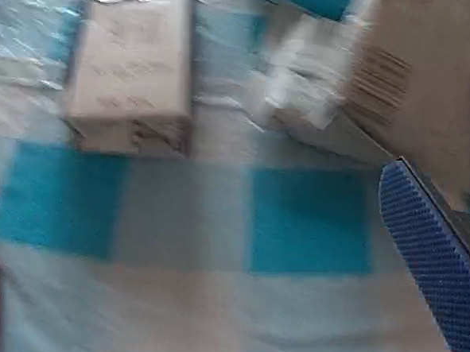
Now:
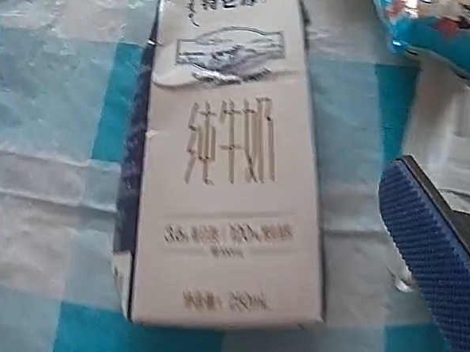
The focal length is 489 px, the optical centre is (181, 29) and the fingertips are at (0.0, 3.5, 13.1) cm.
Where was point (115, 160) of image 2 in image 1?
[63, 60]
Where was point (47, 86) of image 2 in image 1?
[23, 21]
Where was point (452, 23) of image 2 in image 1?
out of view
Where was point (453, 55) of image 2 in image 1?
[300, 0]
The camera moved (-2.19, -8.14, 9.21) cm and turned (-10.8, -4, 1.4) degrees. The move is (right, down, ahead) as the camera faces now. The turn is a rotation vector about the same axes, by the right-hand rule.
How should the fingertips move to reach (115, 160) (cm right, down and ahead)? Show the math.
Same point in image 1: (63, 60)
Lens distortion: small
With the camera's turn undone = (63, 60) rotated by (10.8, 4, -1.4) degrees = (98, -30)
Parallax in y = -30 - 160 = -190 px
Pixels from centre = -30 - 29 = -59 px
Depth = (focal length * move down - pixels from centre * move ahead) / parallax = (489 * (-8.14) - (-59) * 9.21) / (-190) = (-3980.46 - (-543.39)) / (-190) = -3437.07 / (-190) = 18.1 cm
Right of the camera: about -2.5 cm
Down from the camera: about 5.0 cm
From the fingertips = (right, down, depth) - fingertips = (-2.5, 5.0, 18.1) - (0.0, 3.5, 13.1) = (-2.5, 1.5, 5.0) cm
Between the fingers? no
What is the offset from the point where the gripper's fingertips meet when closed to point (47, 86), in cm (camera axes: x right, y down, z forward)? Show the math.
Same point in image 1: (23, 21)
Lens distortion: small
With the camera's turn undone = (23, 21) rotated by (10.8, 4, -1.4) degrees = (56, -68)
Parallax in y = -68 - 86 = -154 px
Pixels from centre = -68 - 29 = -97 px
Depth = (focal length * move down - pixels from centre * move ahead) / parallax = (489 * (-8.14) - (-97) * 9.21) / (-154) = (-3980.46 - (-893.37)) / (-154) = -3087.09 / (-154) = 20.0 cm
Right of the camera: about -5.7 cm
Down from the camera: about 2.4 cm
From the fingertips = (right, down, depth) - fingertips = (-5.7, 2.4, 20.0) - (0.0, 3.5, 13.1) = (-5.7, -1.1, 6.9) cm
Between the fingers? no
